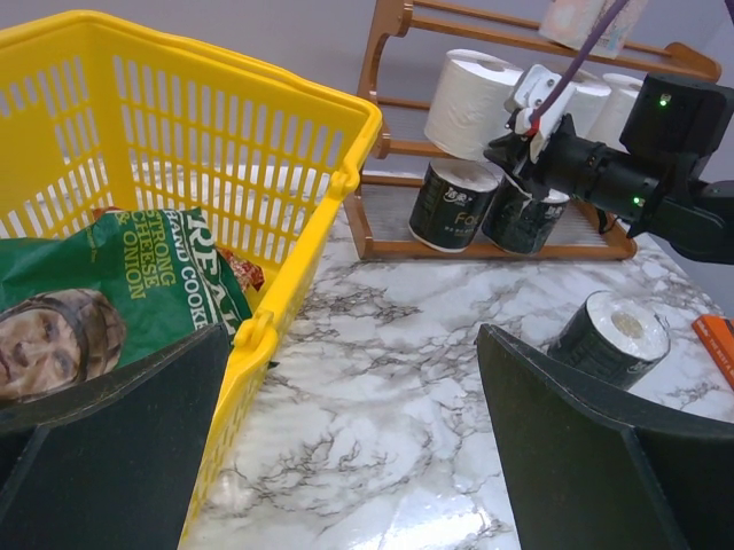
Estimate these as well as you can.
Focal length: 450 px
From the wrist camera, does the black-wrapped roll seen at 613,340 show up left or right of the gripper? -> Should be right.
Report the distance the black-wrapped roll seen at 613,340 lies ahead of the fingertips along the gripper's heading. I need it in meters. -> 0.180 m.
